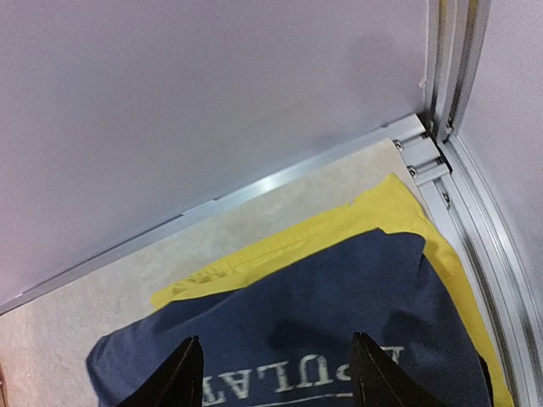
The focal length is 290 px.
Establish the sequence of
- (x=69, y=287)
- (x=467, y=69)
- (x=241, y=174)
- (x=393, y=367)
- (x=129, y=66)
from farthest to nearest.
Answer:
(x=69, y=287), (x=241, y=174), (x=467, y=69), (x=129, y=66), (x=393, y=367)

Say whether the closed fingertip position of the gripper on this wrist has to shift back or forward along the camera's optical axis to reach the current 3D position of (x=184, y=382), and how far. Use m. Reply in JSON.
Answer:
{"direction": "back", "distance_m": 0.021}

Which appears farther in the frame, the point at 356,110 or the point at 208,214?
the point at 208,214

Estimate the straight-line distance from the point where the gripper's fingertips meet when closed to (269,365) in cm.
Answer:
4.7

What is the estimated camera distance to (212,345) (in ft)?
0.449

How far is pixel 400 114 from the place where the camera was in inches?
9.90

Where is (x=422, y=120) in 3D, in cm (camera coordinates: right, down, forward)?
(14.9, -8.1, 25.6)

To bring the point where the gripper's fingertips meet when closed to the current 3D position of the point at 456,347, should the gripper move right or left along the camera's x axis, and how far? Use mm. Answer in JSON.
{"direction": "right", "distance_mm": 87}

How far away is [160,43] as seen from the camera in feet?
0.439

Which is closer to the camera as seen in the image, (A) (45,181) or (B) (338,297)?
(B) (338,297)

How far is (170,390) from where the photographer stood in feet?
0.204

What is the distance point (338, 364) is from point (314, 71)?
7.06 inches

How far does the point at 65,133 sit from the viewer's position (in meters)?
0.162

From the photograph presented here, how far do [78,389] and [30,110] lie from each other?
37.6 centimetres

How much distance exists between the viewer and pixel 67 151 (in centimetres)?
17.7

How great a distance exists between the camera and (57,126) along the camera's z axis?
0.506 ft

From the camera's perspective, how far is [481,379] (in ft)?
0.320

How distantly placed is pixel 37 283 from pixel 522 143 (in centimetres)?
66.1

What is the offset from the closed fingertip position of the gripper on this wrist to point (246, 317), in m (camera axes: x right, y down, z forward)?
(-0.015, 0.006, 0.047)

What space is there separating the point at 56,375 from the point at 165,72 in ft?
1.550

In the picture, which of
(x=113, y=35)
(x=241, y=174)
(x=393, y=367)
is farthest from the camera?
(x=241, y=174)

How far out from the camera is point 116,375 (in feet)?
0.524

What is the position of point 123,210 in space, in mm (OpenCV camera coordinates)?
(-153, 9, 270)

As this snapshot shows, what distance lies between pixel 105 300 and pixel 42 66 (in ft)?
0.943

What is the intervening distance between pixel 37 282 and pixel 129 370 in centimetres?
38.7

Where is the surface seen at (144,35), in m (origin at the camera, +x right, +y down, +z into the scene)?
(-0.068, -0.089, 0.126)
